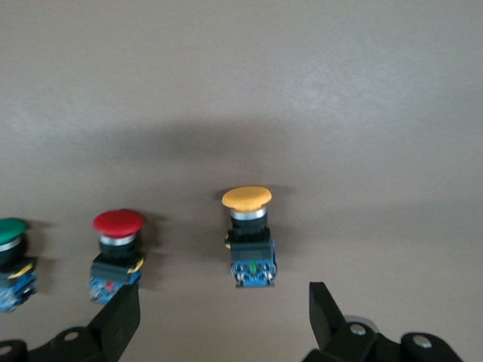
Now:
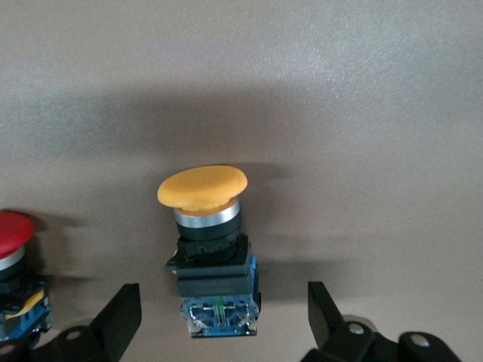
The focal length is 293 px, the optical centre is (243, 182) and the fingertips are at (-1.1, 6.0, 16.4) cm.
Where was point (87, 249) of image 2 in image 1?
[170, 235]
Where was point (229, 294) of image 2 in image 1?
[259, 259]
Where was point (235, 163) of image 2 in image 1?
[264, 185]
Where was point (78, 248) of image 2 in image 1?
[164, 234]
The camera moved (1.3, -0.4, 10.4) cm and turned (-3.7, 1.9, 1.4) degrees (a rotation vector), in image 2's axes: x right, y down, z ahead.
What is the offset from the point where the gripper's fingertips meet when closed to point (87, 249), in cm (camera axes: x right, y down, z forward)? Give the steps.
Match in image 1: (170, 235)
Lens distortion: small
Corrected for the turn = (170, 235) rotated by (3.7, -1.9, -1.4) degrees = (161, 218)
Disparity in x = 161 - 87 = 74 px
Pixels from centre = 161 - 243 = -82 px
Depth = (focal length · move right - pixels from centre · move ahead) / disparity = (293 · 1.3 - (-82) · 10.4) / 74 = (380.9 - (-852.8)) / 74 = 1233.7 / 74 = 16.7 cm
Right of the camera = (x - centre x) · depth / focal length = (87 - 243) · 16.7 / 293 = -8.9 cm
Down from the camera = (y - centre y) · depth / focal length = (249 - 182) · 16.7 / 293 = 3.8 cm
Offset = (right, down, depth) - fingertips = (-8.9, 3.8, 16.7) - (-1.1, 6.0, 16.4) = (-7.8, -2.2, 0.3) cm
Between the fingers? no
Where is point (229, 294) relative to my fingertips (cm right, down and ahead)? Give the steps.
Match in image 1: (259, 259)
Lens distortion: small
Corrected for the turn = (259, 259) rotated by (3.7, -1.9, -1.4) degrees = (251, 239)
Disparity in y = 239 - 294 = -55 px
Pixels from centre = 239 - 182 = 57 px
Depth = (focal length · move down - pixels from centre · move ahead) / disparity = (293 · (-0.4) - 57 · 10.4) / (-55) = (-117.2 - 592.8) / (-55) = -710 / (-55) = 12.9 cm
Right of the camera = (x - centre x) · depth / focal length = (229 - 243) · 12.9 / 293 = -0.6 cm
Down from the camera = (y - centre y) · depth / focal length = (294 - 182) · 12.9 / 293 = 4.9 cm
Offset = (right, down, depth) - fingertips = (-0.6, 4.9, 12.9) - (-1.1, 6.0, 16.4) = (0.5, -1.1, -3.5) cm
Between the fingers? maybe
